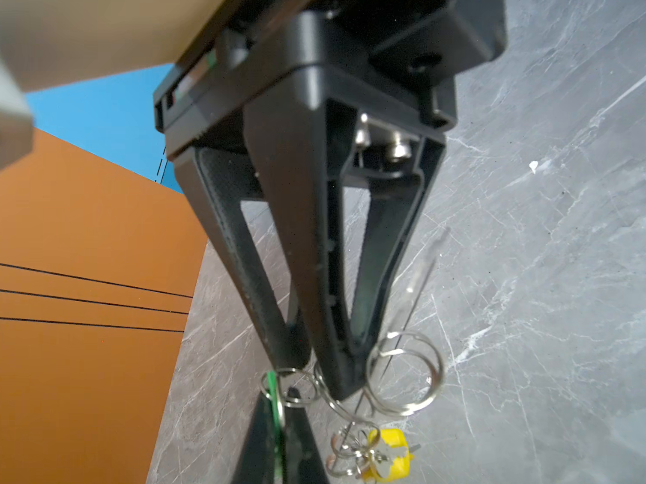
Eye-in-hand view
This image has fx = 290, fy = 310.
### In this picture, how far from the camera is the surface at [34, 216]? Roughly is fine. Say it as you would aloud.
three hundred eighty-eight millimetres

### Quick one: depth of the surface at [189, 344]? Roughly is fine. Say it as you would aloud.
five hundred ninety millimetres

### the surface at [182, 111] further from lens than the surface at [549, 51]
no

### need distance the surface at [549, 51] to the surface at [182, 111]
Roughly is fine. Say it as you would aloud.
four hundred fifty millimetres

